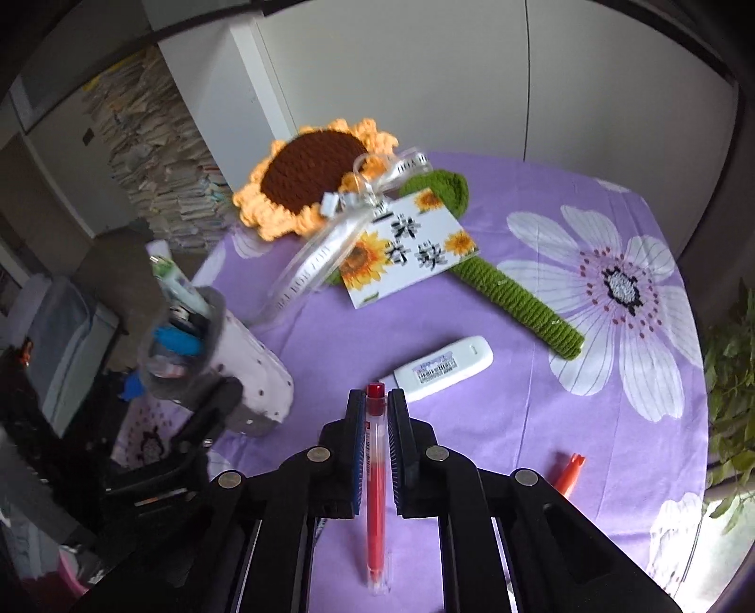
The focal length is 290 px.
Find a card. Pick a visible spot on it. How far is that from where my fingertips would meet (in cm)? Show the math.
Where the fingertips would meet: at (377, 402), depth ≈ 12.9 cm
Card: at (415, 241), depth ≈ 23.0 cm
Forward = object depth - fingertip depth = 23.0 - 12.9 = 10.1 cm
Right of the fingertips ≈ 3.2 cm
Down from the fingertips ≈ -10.2 cm
Distance = √(forward² + right² + down²) = √(10.1² + 3.2² + (-10.2)²) = 14.7 cm
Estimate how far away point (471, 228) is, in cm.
26.8
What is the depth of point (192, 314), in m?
0.13
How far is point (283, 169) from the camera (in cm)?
27.1
